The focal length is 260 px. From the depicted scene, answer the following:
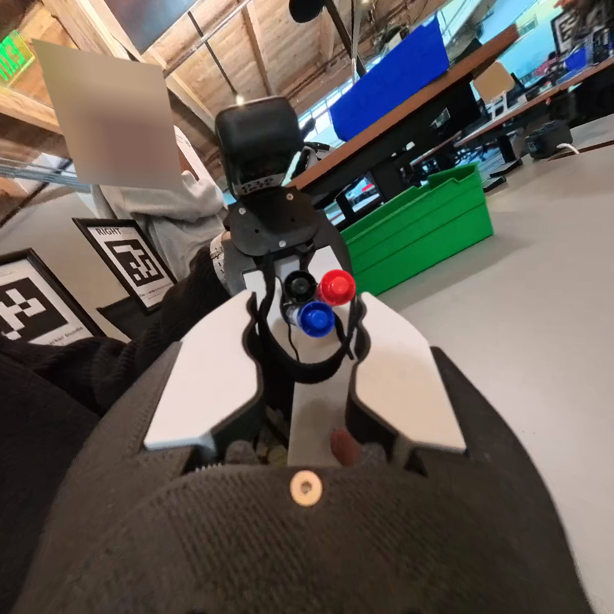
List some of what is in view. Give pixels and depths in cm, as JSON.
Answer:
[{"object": "black strap", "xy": [300, 374], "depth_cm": 18.5}, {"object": "green bin", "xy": [420, 229], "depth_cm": 37.6}]

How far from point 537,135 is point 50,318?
123.4 cm

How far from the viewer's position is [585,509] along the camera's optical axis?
10.7cm

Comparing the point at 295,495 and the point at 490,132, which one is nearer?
the point at 295,495

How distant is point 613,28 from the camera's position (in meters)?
1.186

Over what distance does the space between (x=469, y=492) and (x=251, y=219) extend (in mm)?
205

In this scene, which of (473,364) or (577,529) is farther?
(473,364)

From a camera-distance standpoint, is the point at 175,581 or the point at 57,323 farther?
the point at 57,323

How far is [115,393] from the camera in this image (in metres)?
0.297

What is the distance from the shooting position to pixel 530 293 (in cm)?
23.1

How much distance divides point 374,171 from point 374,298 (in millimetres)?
748

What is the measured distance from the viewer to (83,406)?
28.2 cm

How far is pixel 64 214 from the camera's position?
341.4cm

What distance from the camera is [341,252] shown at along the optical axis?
8.37 inches

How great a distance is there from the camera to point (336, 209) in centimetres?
388.1

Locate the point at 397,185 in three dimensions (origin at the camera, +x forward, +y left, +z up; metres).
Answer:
(0.755, -0.263, 0.355)

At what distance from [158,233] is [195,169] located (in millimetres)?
826

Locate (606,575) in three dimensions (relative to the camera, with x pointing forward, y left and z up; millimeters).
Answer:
(91, -106, -94)
